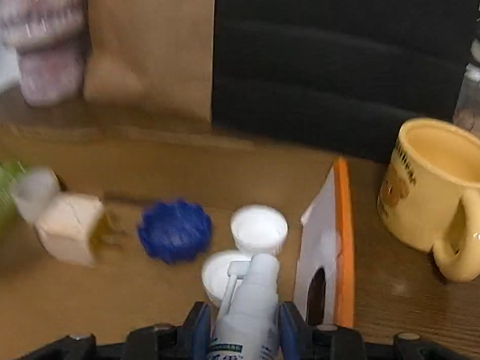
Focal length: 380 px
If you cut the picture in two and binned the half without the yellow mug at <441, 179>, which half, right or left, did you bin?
left
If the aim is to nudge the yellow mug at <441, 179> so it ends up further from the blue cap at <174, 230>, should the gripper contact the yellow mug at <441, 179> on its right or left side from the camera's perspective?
left
